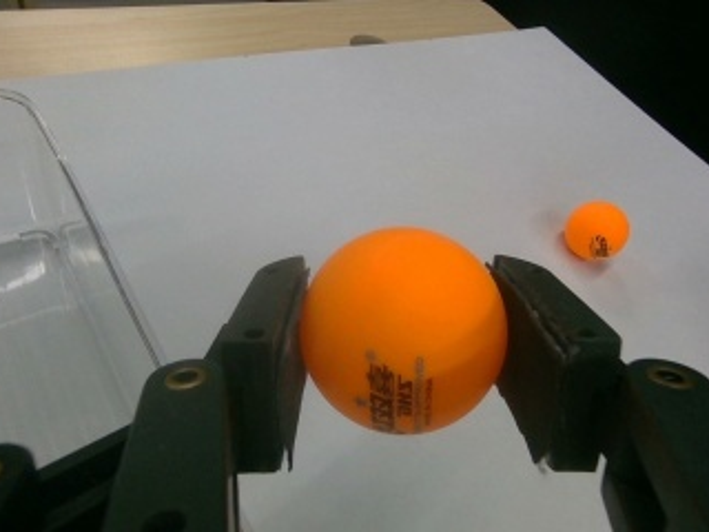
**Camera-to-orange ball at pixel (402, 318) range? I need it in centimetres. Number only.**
6.9

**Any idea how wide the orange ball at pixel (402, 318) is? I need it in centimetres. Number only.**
3.5

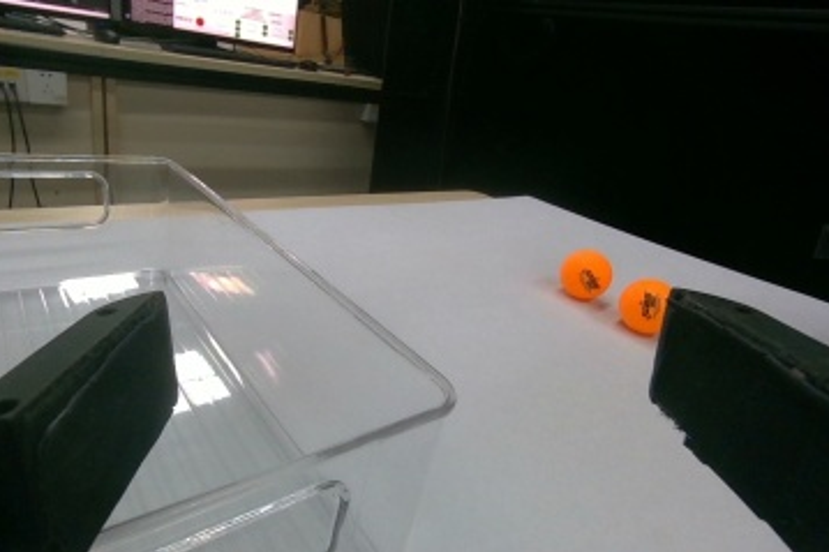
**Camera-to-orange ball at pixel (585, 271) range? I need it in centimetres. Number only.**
39.2

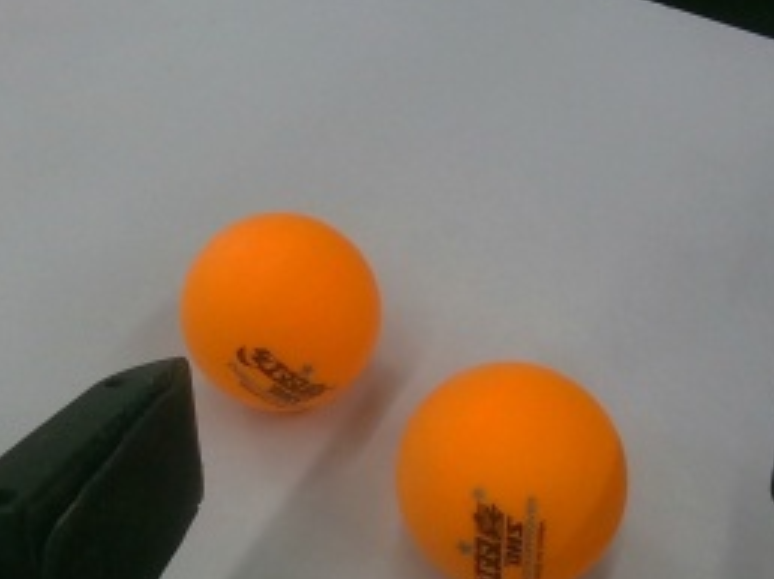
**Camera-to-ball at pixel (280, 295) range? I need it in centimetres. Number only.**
11.7

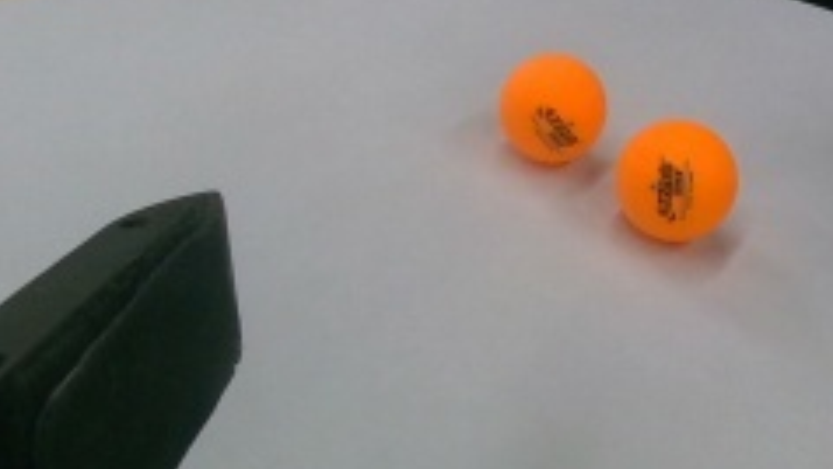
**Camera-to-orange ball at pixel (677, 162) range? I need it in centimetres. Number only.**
23.5

